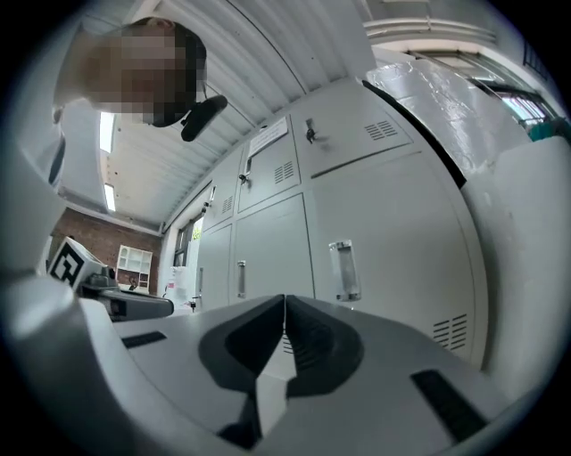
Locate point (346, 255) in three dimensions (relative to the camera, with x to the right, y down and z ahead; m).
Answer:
(0.110, 0.050, 0.237)

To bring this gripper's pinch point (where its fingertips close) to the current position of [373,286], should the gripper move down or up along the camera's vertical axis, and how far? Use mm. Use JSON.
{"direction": "down", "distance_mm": 46}

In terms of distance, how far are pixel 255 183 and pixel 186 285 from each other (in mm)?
1559

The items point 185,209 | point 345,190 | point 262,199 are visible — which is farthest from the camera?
point 185,209

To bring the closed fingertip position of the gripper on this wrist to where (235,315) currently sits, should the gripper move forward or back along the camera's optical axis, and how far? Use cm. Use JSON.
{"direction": "back", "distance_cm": 3.5}

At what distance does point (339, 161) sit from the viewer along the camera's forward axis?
29.6 cm

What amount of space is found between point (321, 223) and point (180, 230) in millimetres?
4301

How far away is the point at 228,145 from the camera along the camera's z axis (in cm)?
162.2

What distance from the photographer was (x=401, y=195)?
204mm

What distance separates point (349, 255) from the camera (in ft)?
0.768

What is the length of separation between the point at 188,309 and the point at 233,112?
232.1 centimetres

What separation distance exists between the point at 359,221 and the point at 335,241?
63 mm

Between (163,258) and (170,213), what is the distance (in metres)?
1.233

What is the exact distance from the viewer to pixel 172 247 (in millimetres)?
2995

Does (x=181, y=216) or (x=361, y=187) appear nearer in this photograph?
(x=361, y=187)

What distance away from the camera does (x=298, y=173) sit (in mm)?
360

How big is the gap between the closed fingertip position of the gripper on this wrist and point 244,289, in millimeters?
297

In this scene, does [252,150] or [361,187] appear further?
[252,150]

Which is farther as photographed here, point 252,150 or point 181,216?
point 181,216

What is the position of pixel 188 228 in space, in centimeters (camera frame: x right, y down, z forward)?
(-239.3, -0.1, 282.9)

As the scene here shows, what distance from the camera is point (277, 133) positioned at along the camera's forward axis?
1.589ft

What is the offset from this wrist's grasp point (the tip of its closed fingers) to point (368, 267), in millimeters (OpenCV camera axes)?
(149, 16, 103)

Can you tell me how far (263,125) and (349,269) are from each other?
5.758ft

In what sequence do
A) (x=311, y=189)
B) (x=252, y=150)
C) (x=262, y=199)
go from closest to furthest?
(x=311, y=189)
(x=262, y=199)
(x=252, y=150)

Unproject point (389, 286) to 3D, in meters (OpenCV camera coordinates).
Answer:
(0.169, 0.096, 0.182)

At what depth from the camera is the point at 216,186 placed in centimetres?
67.6

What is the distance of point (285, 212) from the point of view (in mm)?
346
